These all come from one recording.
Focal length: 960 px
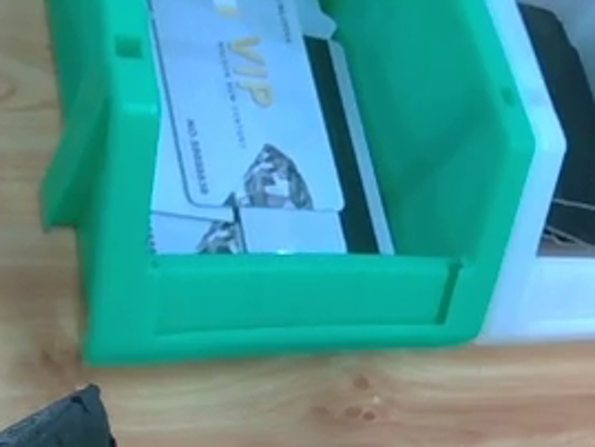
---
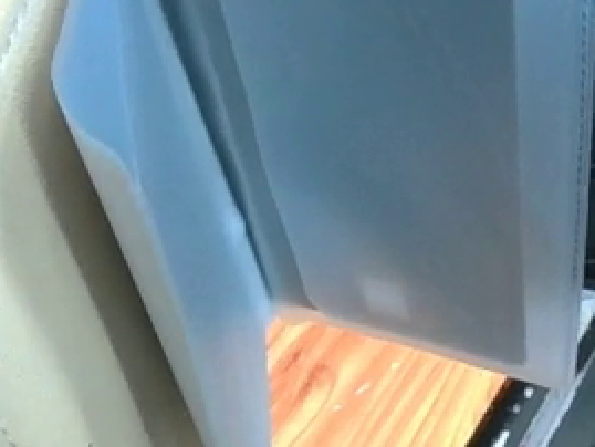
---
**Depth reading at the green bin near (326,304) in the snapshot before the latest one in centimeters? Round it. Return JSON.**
{"value_cm": 26}

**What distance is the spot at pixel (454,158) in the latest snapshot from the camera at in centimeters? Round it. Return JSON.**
{"value_cm": 12}

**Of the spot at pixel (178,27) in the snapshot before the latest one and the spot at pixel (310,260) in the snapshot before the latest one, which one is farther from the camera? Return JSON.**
{"value": "spot at pixel (178,27) in the snapshot before the latest one"}

